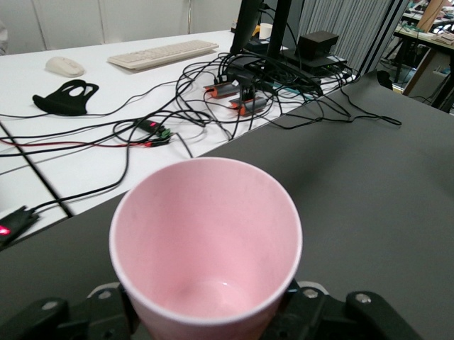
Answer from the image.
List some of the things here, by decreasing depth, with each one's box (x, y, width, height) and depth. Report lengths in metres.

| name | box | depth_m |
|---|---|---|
| black electronic device | [245, 38, 24, 17] | 1.041 |
| black electronic device | [282, 49, 65, 28] | 1.031 |
| black box | [297, 31, 41, 29] | 1.030 |
| white keyboard | [108, 40, 111, 29] | 0.895 |
| orange and black clamp | [204, 82, 36, 16] | 0.798 |
| white computer mouse | [45, 57, 40, 20] | 0.765 |
| orange and black clamp | [230, 97, 37, 18] | 0.758 |
| black computer monitor | [230, 0, 33, 55] | 0.670 |
| black face mask | [33, 79, 66, 37] | 0.655 |
| black electronic device | [138, 120, 27, 15] | 0.621 |
| black electronic device | [0, 206, 38, 43] | 0.390 |

